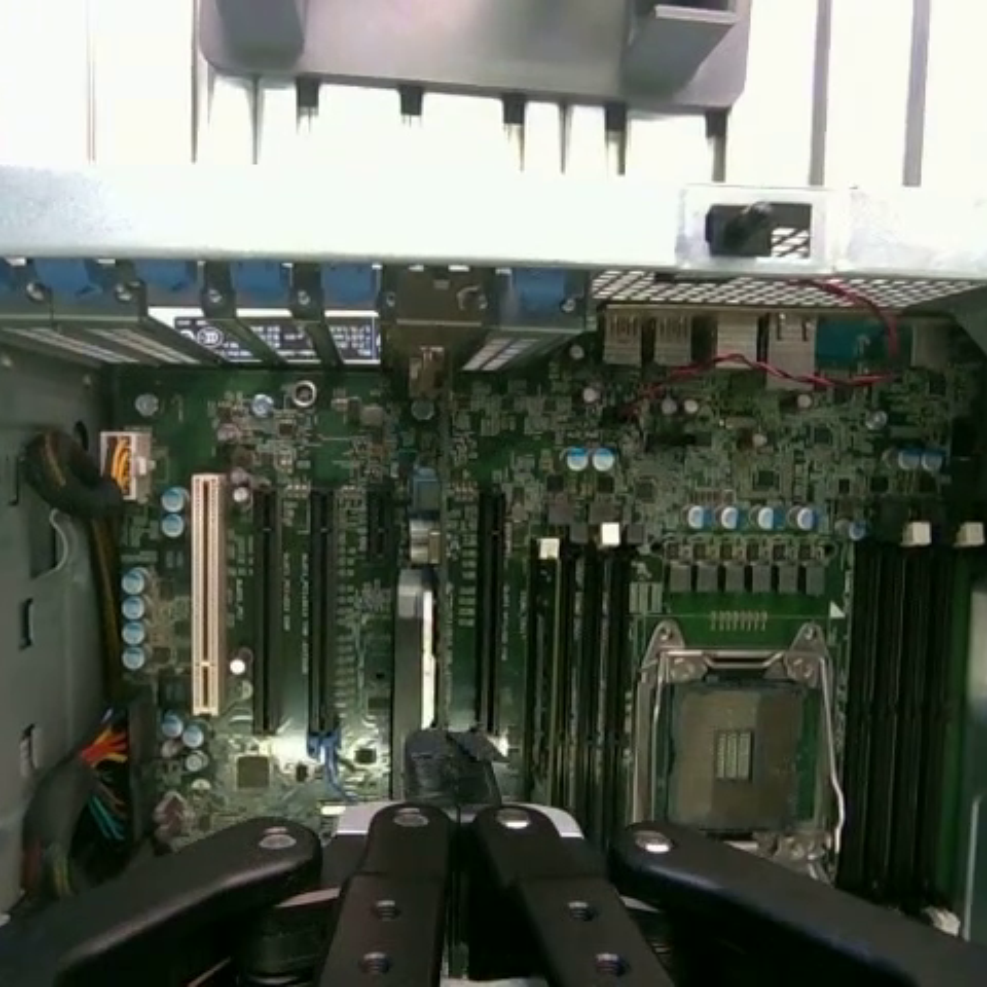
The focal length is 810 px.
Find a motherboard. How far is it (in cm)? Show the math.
Position in the image: (582, 556)
Edge pixels: (123, 575), (876, 590)
Span in pixels = √((876 - 123)² + (590 - 575)²) = 753 px
Physical span ≈ 27.9 cm
Distance = focal length · physical span / span in pixels = 810 · 27.9 / 753 = 30.0 cm
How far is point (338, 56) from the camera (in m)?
0.304
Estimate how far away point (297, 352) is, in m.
0.253
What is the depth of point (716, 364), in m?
0.271
